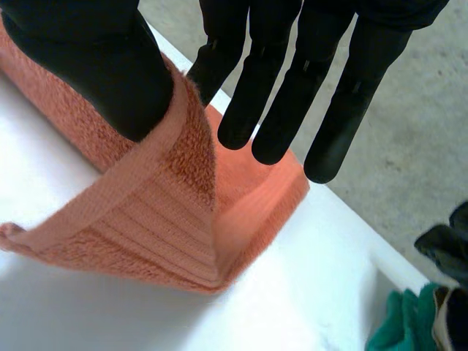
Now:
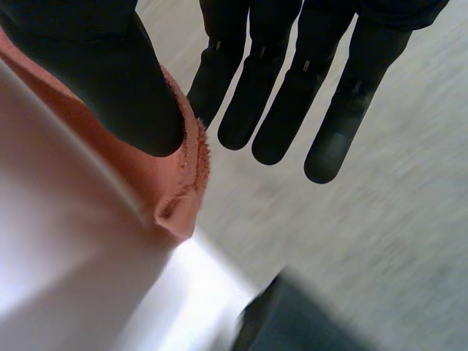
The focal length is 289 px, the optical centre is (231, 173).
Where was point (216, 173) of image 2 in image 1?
hidden
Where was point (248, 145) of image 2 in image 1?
[383, 92]
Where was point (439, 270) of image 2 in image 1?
out of view
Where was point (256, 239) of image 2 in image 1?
[390, 189]
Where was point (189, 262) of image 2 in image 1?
[331, 208]
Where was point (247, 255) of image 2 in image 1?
[380, 206]
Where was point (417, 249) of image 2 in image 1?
out of view
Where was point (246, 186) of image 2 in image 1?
[379, 135]
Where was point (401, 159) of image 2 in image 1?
out of view
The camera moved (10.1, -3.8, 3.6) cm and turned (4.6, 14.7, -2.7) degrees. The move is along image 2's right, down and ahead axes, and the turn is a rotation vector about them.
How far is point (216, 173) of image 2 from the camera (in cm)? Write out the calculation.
In image 1: hidden, so can't triangulate
Estimated depth ≈ 53.8 cm
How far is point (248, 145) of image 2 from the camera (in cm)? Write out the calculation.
In image 1: (383, 92)
Lens distortion: small
Corrected for the turn = (383, 92) rotated by (-4.6, -14.7, 2.7) degrees = (299, 128)
Disparity in x = 299 − 248 = 51 px
Pixels from centre = 299 − 231 = 68 px
Depth = (focal length × move right − pixels from centre × move ahead) / disparity = (289 × 10.1 − 68 × 3.6) / 51 = (2918.9 − 244.8) / 51 = 2674.1 / 51 = 52.4 cm
